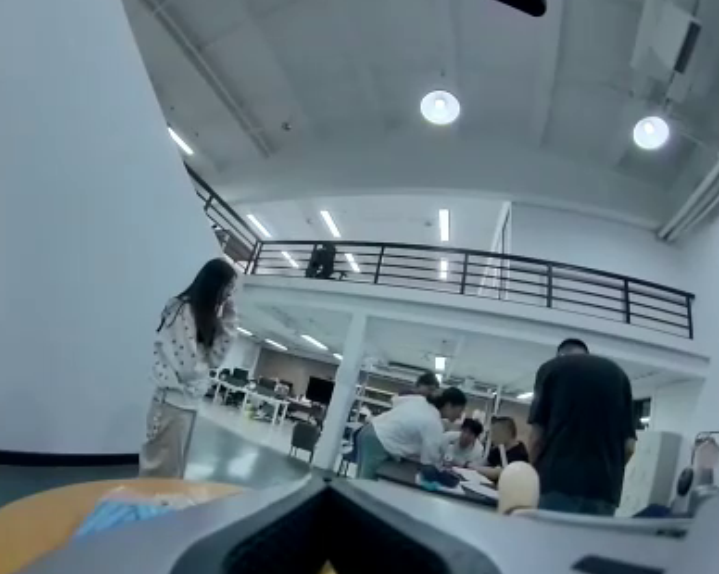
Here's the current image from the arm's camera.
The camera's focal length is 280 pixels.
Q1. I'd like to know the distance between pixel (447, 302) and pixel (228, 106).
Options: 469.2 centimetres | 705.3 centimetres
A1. 469.2 centimetres

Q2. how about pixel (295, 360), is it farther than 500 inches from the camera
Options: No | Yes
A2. No

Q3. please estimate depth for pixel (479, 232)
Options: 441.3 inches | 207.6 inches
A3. 207.6 inches

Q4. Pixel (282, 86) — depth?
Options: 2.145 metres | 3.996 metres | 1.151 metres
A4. 3.996 metres

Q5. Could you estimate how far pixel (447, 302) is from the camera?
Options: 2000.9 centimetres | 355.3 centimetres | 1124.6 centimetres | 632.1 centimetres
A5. 355.3 centimetres

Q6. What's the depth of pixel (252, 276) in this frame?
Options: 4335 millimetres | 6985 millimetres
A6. 4335 millimetres

